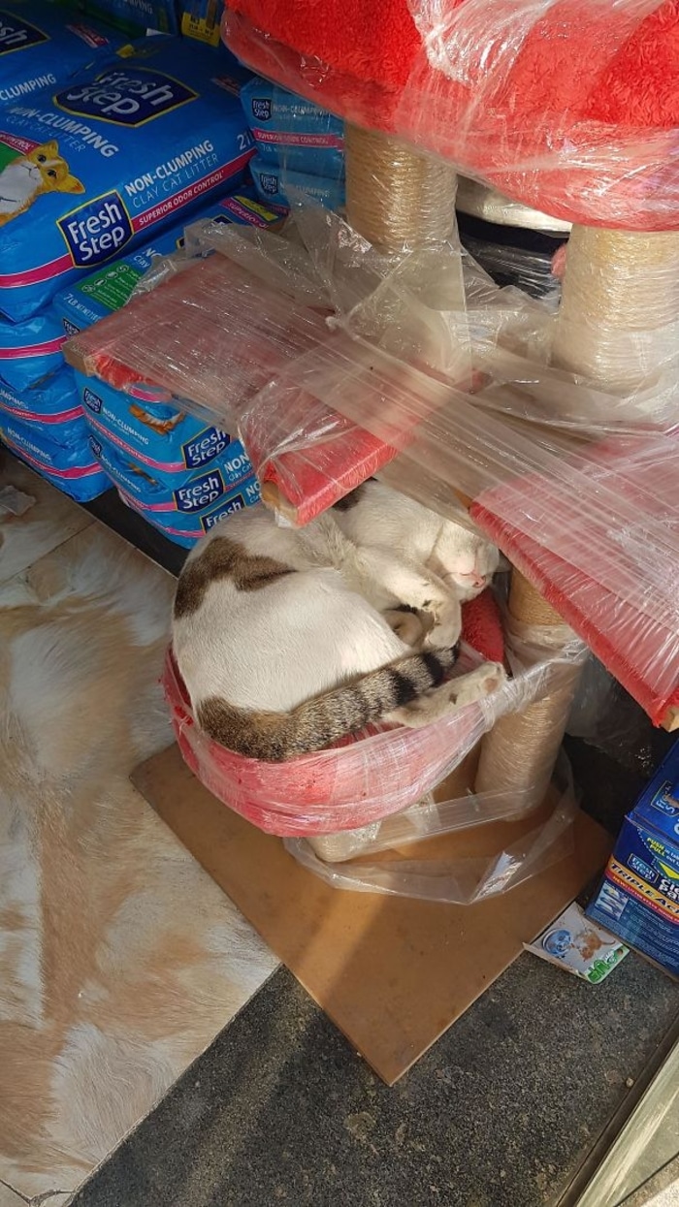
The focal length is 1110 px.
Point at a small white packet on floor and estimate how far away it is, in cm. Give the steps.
Location: (579, 946)
Endpoints: (541, 935), (620, 960)
Apparent size = sqrt((620 - 541)**2 + (960 - 935)**2) = 83 px
Physical size ~ 9.8 cm
Distance from the camera = focal length * physical size / apparent size = 1110 * 9.8 / 83 = 131.1 cm
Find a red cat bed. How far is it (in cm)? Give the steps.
Location: (334, 770)
Endpoints: (200, 778), (536, 687)
Apparent size = sqrt((536 - 200)**2 + (778 - 687)**2) = 348 px
Physical size ~ 35.4 cm
Distance from the camera = focal length * physical size / apparent size = 1110 * 35.4 / 348 = 112.9 cm
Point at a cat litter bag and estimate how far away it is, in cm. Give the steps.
Location: (141, 261)
Endpoints: (58, 316), (256, 201)
Apparent size = sqrt((256 - 58)**2 + (316 - 201)**2) = 229 px
Physical size ~ 28.6 cm
Distance from the camera = focal length * physical size / apparent size = 1110 * 28.6 / 229 = 138.6 cm
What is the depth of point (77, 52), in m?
1.558
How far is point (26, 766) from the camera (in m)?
1.539
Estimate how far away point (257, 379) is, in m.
1.063
